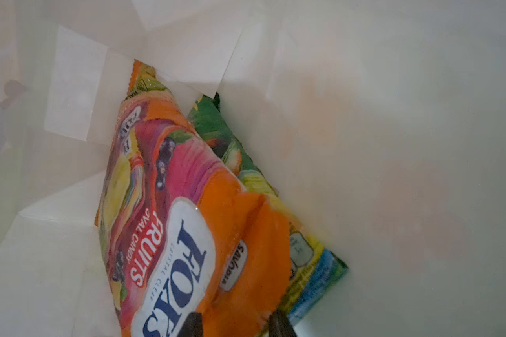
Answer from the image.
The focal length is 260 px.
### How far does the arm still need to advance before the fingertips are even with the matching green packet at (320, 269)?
The matching green packet at (320, 269): 33 millimetres.

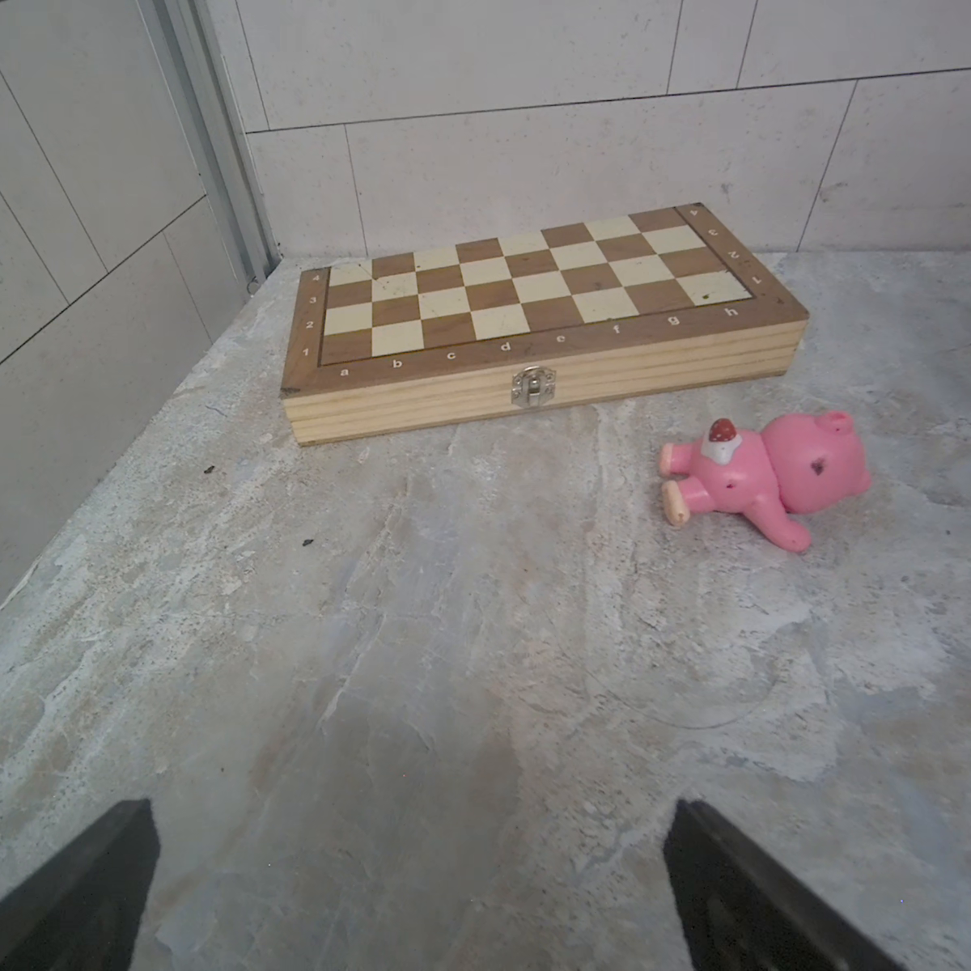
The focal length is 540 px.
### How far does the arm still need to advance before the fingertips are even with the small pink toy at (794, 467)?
The small pink toy at (794, 467): 112 millimetres.

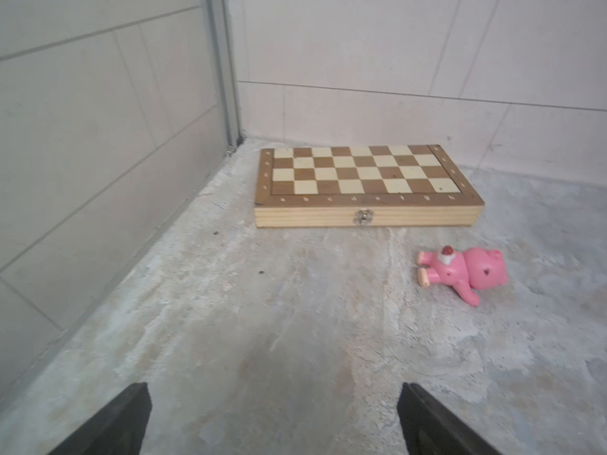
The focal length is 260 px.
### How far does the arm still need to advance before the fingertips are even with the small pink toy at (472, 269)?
The small pink toy at (472, 269): 126 millimetres.

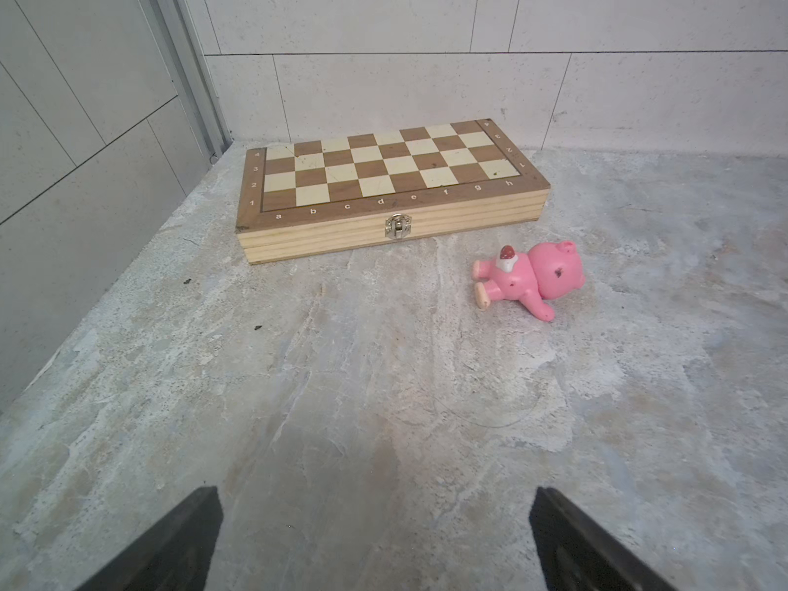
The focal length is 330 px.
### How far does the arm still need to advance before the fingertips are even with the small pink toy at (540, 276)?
The small pink toy at (540, 276): 129 millimetres.

